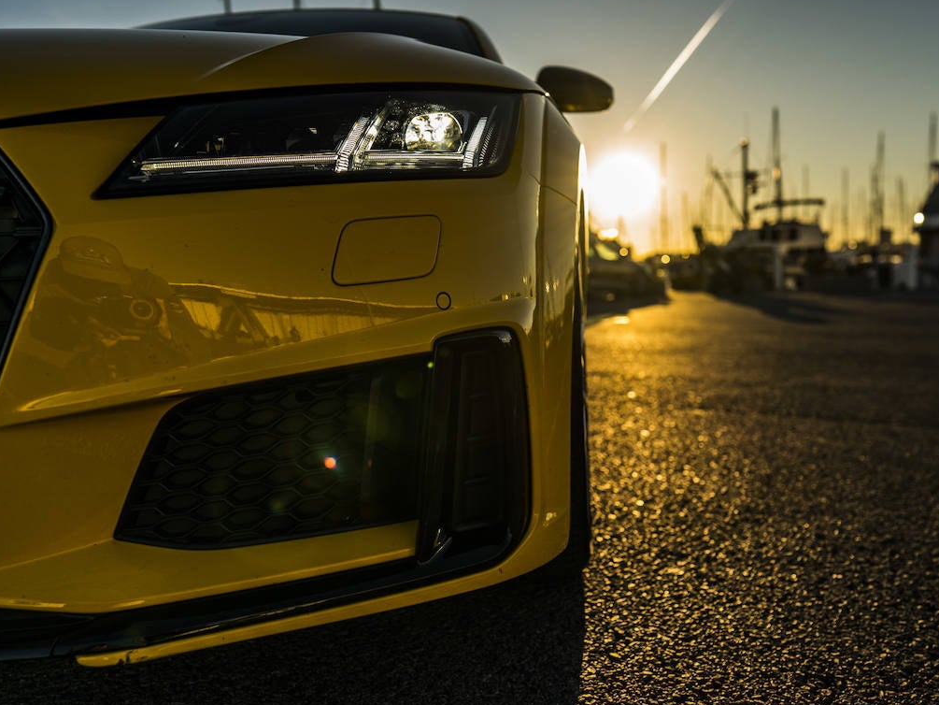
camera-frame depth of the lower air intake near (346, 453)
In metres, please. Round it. About 1.3 meters
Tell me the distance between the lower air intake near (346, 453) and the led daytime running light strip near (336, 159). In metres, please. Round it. About 0.4 meters
